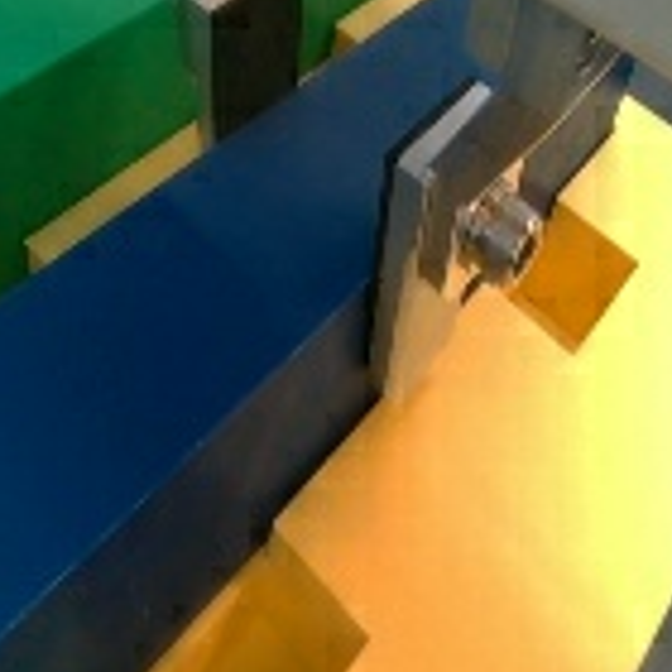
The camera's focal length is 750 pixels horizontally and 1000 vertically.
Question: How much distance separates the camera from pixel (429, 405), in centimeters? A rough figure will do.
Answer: Roughly 15 centimeters.

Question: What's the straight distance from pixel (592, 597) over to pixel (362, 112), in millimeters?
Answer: Roughly 80 millimeters.

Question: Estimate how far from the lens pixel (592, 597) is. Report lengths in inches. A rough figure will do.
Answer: Roughly 5 inches.

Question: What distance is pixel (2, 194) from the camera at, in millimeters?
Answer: Roughly 147 millimeters.

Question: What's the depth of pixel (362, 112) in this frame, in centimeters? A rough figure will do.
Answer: Roughly 15 centimeters.

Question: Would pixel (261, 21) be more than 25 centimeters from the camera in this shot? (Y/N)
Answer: N.

